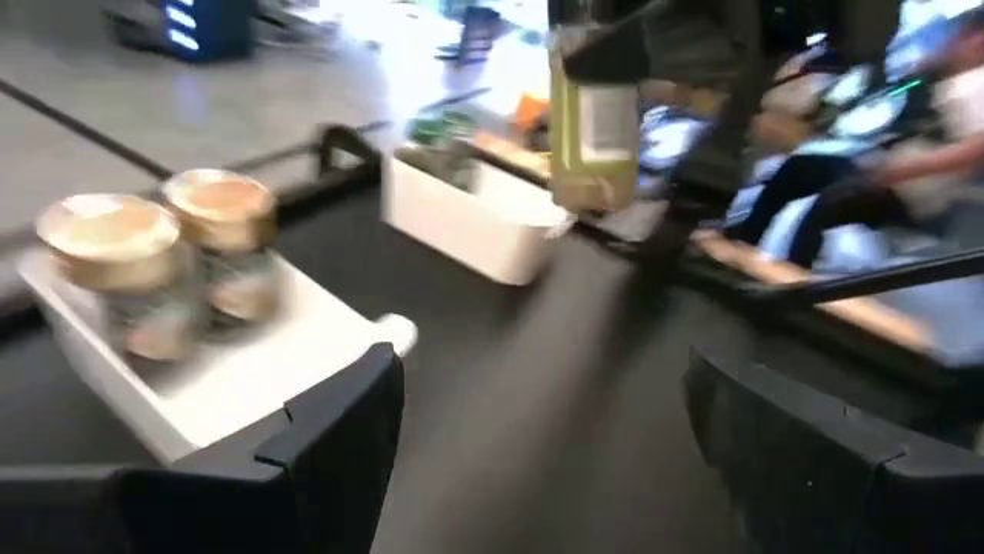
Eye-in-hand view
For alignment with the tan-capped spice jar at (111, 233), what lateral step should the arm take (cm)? Close to 23.1cm left.
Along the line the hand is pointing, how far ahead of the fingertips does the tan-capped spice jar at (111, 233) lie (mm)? 176mm or so.
